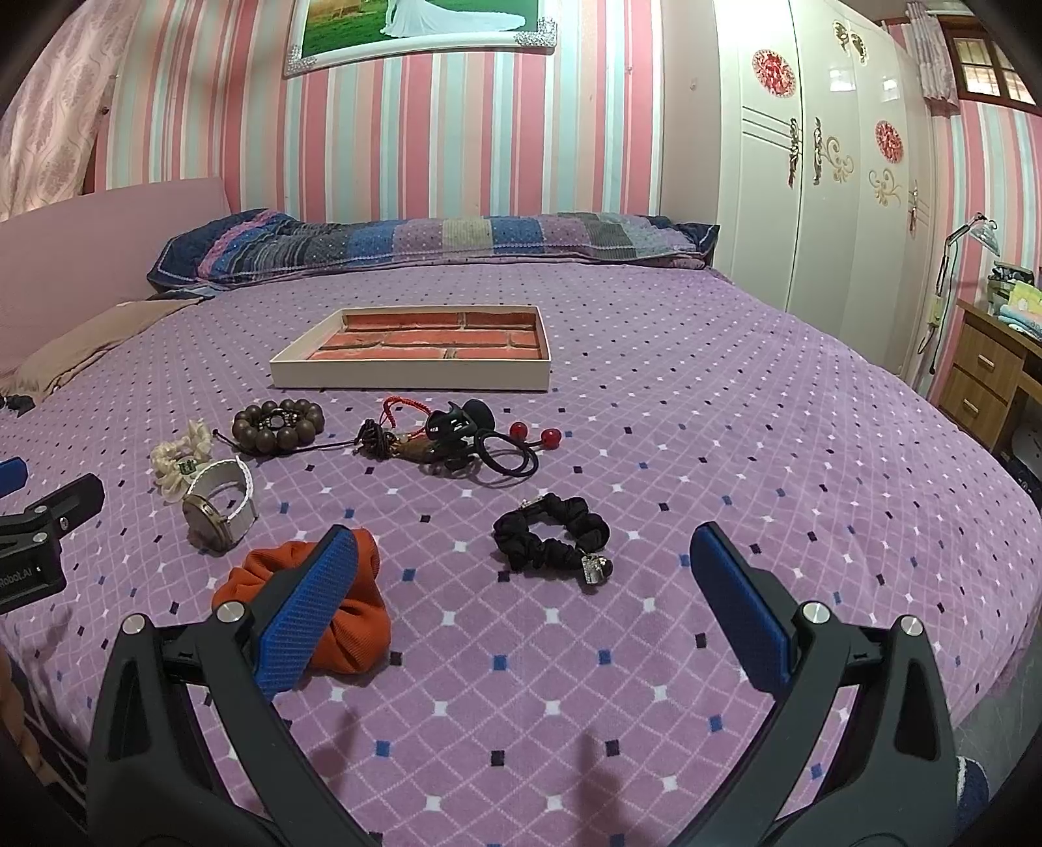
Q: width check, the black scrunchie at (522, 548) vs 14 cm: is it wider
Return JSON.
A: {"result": false}
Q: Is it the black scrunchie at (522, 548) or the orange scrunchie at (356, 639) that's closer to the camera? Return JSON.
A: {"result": "orange scrunchie"}
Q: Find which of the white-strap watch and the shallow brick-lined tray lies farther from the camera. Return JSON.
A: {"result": "shallow brick-lined tray"}
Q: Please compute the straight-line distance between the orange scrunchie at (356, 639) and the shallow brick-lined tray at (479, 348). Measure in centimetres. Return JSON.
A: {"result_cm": 44.0}
